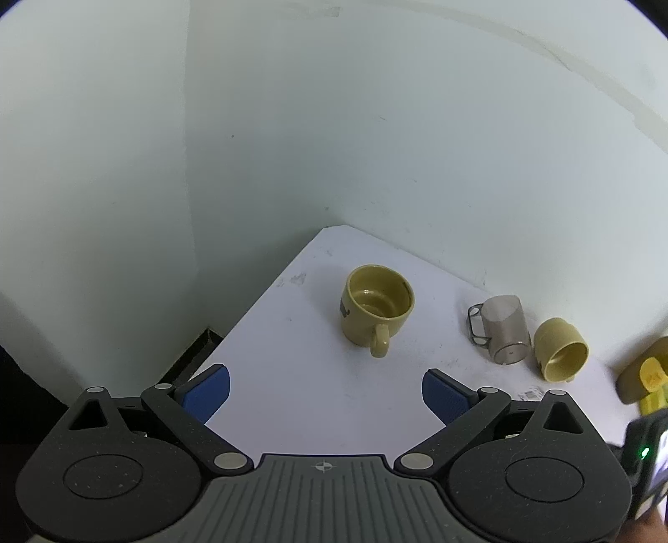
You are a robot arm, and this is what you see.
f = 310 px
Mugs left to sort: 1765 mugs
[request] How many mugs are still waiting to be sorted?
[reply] 1765 mugs
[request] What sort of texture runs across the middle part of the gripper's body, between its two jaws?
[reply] Parallel raised ridges
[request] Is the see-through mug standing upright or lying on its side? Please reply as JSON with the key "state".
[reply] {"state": "lying on its side"}
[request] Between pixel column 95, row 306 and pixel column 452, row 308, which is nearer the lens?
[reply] pixel column 452, row 308
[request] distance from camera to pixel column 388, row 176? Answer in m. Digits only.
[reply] 0.504
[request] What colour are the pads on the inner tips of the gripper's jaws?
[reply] Dark blue
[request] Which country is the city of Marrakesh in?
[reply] Marrakesh is in Morocco.
